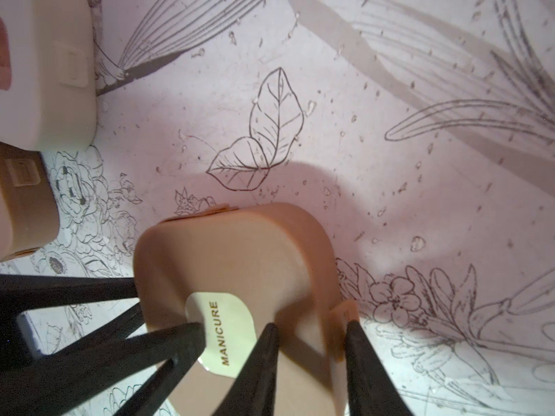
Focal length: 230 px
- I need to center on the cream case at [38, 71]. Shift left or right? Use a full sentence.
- The side of the gripper that the cream case at [38, 71] is on is the left.
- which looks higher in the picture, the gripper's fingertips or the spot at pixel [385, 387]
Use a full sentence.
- The gripper's fingertips are higher in the picture.
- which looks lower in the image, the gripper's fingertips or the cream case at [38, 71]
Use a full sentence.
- The gripper's fingertips are lower in the image.
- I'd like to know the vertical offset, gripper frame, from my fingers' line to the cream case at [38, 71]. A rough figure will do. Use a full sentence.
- The up/down move of the end effector in its own frame that lines it up with the cream case at [38, 71] is 0.09 m up.
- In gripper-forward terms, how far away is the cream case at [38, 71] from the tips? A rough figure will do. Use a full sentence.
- The approach depth from the fingertips to the cream case at [38, 71] is about 0.09 m.
